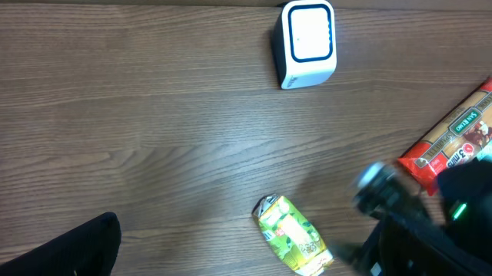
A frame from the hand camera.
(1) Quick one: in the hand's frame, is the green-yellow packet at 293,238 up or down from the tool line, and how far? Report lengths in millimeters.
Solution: Down 215 mm
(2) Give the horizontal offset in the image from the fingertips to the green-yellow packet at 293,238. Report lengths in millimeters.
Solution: Right 66 mm
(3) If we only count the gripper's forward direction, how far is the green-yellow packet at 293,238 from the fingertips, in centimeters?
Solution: Approximately 18.9 cm
